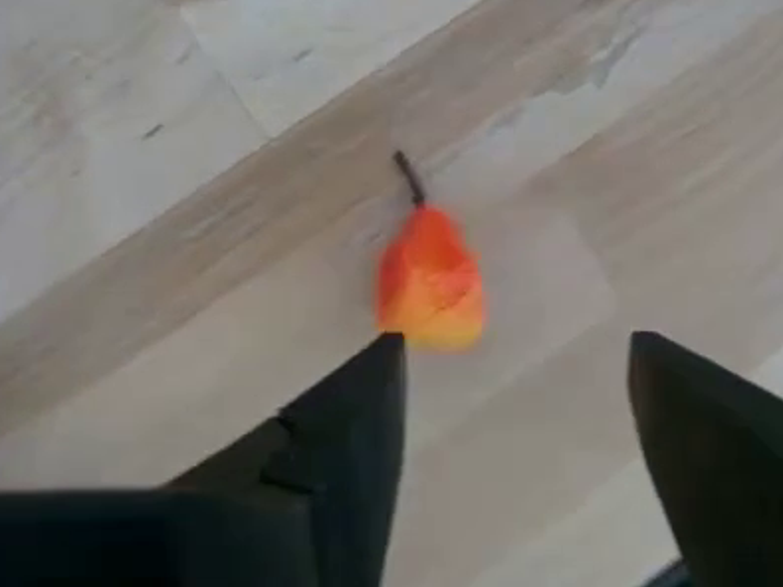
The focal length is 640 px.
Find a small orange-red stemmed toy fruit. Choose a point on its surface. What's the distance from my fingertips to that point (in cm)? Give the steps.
Where the fingertips would meet: at (514, 354), depth ≈ 11.0 cm
Small orange-red stemmed toy fruit: at (431, 304), depth ≈ 16.0 cm
Forward = object depth - fingertip depth = 16.0 - 11.0 = 5.0 cm
Right of the fingertips ≈ -1.6 cm
Down from the fingertips ≈ -0.4 cm
Total distance = √(forward² + right² + down²) = √(5.0² + (-1.6)² + (-0.4)²) = 5.3 cm
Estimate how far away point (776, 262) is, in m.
0.207
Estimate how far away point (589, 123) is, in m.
0.182
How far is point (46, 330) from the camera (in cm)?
16.0
